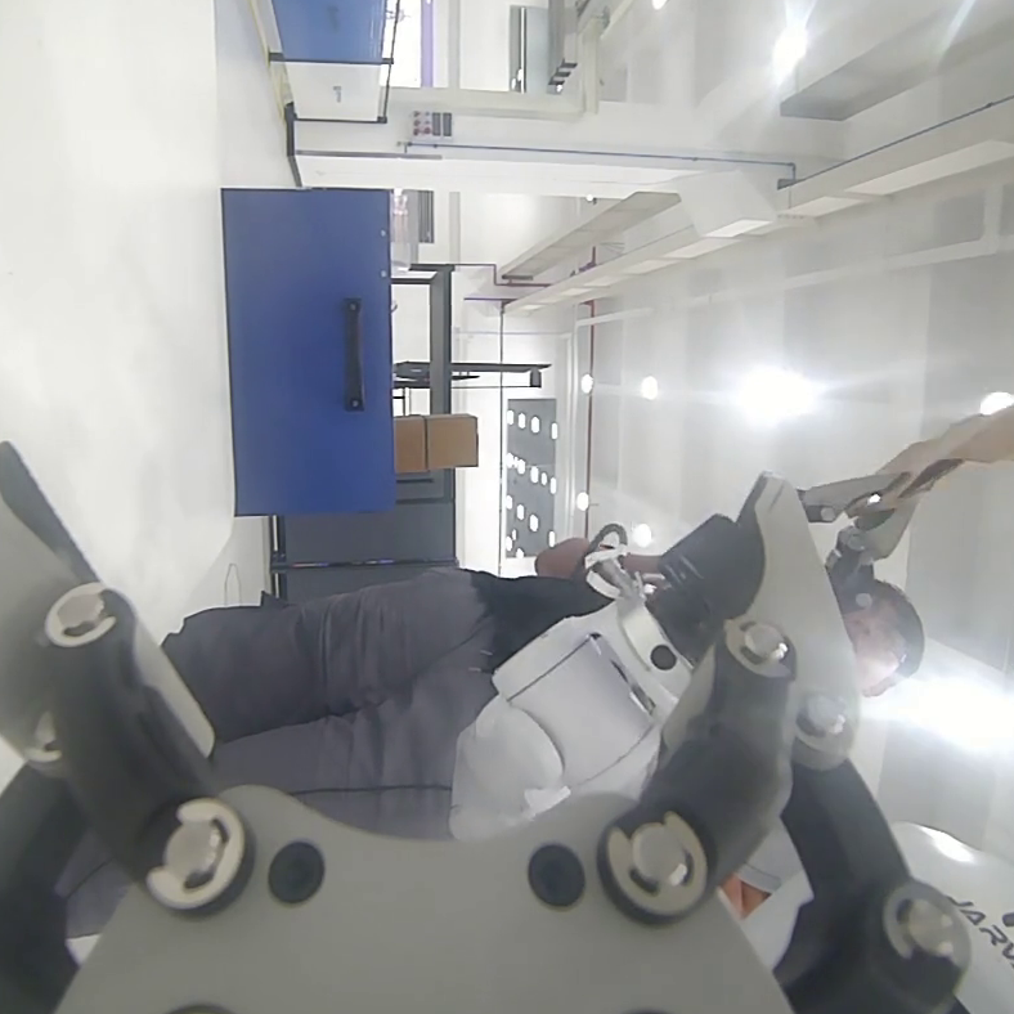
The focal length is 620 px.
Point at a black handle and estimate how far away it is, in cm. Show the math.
Position in the image: (349, 305)
Endpoints: (353, 297), (355, 411)
Apparent size = sqrt((355 - 353)^2 + (411 - 297)^2) = 114 px
Physical size ≈ 13.7 cm
Distance from the camera = focal length * physical size / apparent size = 620 * 13.7 / 114 = 74.5 cm
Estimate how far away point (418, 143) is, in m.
5.842
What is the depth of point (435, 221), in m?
7.165
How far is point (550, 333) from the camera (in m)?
7.885
